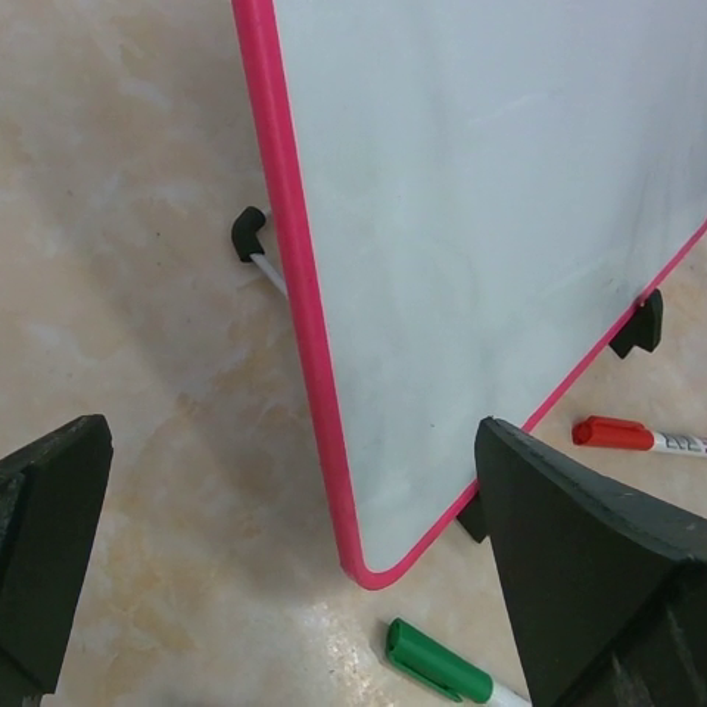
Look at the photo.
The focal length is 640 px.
<question>A person stands in front of the camera, facing it. Which of their hands, left or right, is nearer to the whiteboard at (495, 133)?</question>
<answer>Left</answer>
<question>If this photo were cropped to just its left half, would most of the whiteboard at (495, 133) survive the crop?</question>
<answer>No</answer>
